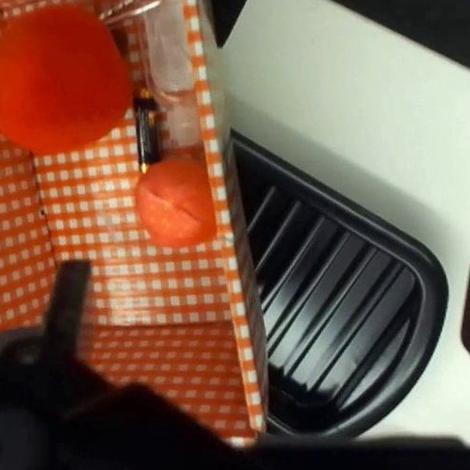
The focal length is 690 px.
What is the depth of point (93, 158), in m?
0.45
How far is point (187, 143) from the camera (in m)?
0.41
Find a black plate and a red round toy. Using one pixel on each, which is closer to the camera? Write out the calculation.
Black plate: at (354, 288), depth ≈ 42.0 cm
Red round toy: at (57, 78), depth ≈ 36.0 cm
Comparison: 36.0 < 42.0
Closer: red round toy
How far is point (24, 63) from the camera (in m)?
0.36
